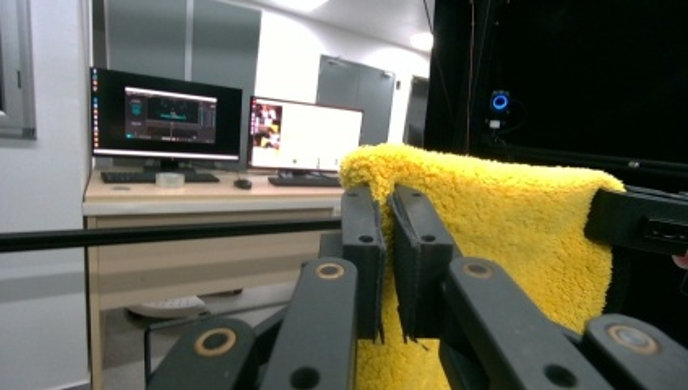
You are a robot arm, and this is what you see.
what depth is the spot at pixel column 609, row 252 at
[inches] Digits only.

6.5

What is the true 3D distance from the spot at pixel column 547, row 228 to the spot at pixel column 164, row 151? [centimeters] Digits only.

167.8

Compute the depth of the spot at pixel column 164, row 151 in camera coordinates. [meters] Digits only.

1.561

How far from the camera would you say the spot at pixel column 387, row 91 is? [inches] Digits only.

203.7

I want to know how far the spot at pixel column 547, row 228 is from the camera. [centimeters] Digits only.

15.3

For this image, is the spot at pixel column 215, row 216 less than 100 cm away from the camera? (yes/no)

no

